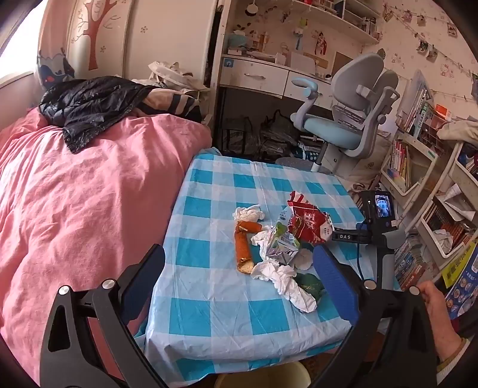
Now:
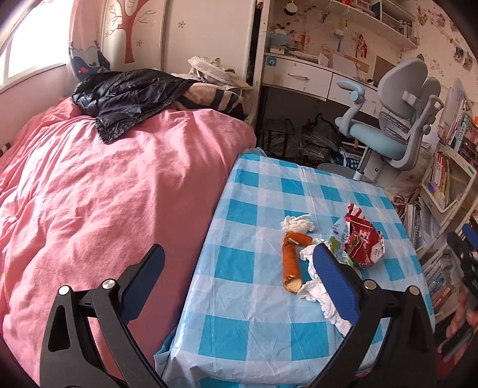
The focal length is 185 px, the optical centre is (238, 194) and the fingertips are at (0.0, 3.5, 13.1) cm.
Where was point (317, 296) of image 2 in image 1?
[268, 275]
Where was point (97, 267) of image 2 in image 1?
[76, 264]
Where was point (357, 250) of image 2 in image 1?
[302, 231]
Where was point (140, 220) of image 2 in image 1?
[108, 220]
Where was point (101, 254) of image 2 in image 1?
[78, 252]
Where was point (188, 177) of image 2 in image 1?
[148, 179]
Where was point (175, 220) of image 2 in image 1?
[138, 218]
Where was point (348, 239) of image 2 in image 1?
[291, 222]
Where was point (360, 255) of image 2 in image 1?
[306, 234]
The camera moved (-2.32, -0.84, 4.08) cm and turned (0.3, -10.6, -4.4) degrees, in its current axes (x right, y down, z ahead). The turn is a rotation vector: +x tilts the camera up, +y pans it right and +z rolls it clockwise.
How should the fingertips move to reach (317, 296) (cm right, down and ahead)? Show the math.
Same point in image 1: (268, 275)
Lens distortion: too large to triangulate
Depth by eye ~ 21.2 cm
Right of the camera ~ 11.1 cm
Down from the camera ~ 14.4 cm
Offset = (right, down, depth) - fingertips = (11.1, 14.4, 21.2) - (0.0, 3.5, 13.1) = (11.1, 10.9, 8.1) cm
Between the fingers? no
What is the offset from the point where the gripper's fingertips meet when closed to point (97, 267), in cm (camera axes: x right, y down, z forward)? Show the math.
Same point in image 1: (76, 264)
Lens distortion: too large to triangulate
Depth by eye ~ 16.7 cm
Right of the camera ~ -17.5 cm
Down from the camera ~ 9.1 cm
Offset = (right, down, depth) - fingertips = (-17.5, 9.1, 16.7) - (0.0, 3.5, 13.1) = (-17.5, 5.6, 3.6) cm
Between the fingers? no
